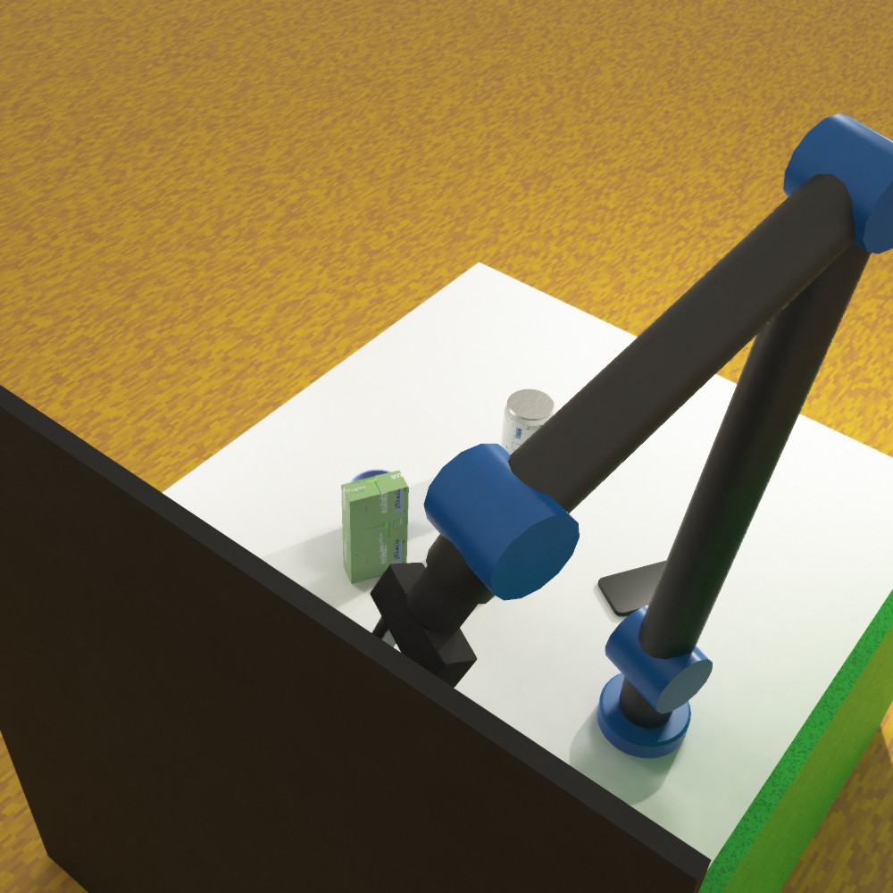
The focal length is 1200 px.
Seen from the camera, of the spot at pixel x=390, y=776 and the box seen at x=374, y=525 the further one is the box seen at x=374, y=525.
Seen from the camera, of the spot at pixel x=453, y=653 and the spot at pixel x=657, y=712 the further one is the spot at pixel x=657, y=712.
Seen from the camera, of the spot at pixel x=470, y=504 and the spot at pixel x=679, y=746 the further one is the spot at pixel x=679, y=746.
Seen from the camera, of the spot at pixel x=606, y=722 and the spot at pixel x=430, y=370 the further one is the spot at pixel x=430, y=370.
